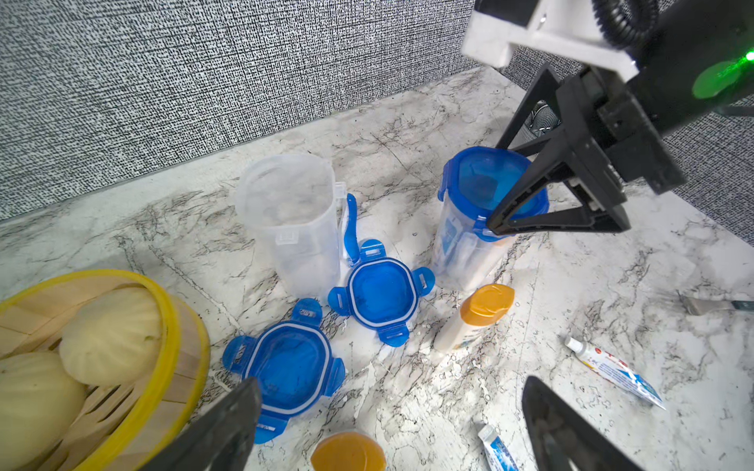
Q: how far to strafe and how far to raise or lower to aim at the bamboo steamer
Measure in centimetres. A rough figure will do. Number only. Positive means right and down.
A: -18, 10
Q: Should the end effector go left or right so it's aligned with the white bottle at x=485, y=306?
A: right
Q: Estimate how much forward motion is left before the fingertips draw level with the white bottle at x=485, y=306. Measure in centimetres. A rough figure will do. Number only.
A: 9
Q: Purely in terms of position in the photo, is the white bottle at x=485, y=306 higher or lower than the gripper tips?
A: higher
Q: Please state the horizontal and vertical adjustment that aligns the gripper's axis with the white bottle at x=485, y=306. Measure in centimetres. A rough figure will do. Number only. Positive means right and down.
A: 7, 4
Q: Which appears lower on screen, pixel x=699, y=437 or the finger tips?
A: pixel x=699, y=437
